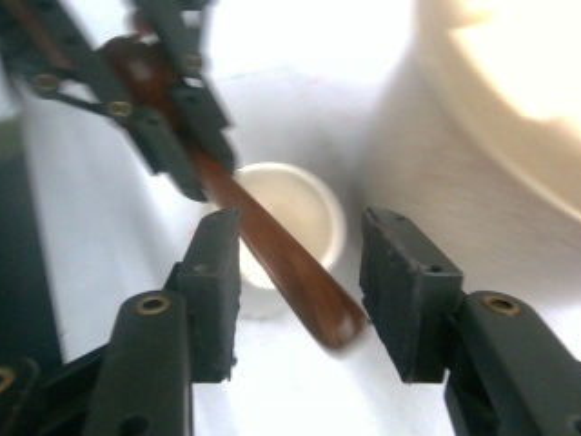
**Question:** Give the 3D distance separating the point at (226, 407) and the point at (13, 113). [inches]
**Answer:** Somewhere around 9.3 inches.

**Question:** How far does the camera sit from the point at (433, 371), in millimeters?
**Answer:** 75 millimeters, roughly.

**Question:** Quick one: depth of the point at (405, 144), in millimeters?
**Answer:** Its depth is about 195 millimeters.

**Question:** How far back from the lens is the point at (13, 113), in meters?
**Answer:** I'd estimate 0.255 meters.

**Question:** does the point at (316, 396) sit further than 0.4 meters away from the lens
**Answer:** no

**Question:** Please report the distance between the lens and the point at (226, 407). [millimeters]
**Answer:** Looks like 204 millimeters.

